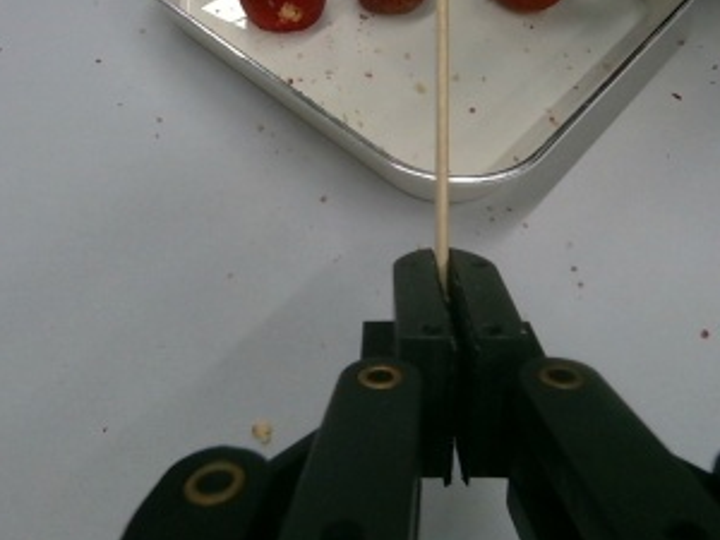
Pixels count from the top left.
Camera-to-point <27, 469> range? around 5 inches
Camera-to-point <130, 315> range? around 5 inches
Camera-to-point <390, 315> range? around 5 inches
Camera-to-point <150, 37> range? around 7 inches
Camera-to-point <205, 68> range? around 7 inches
Camera-to-point <541, 198> range? around 6 inches
What is the Euclidean distance between point <150, 37> and point <73, 406>? around 5 inches
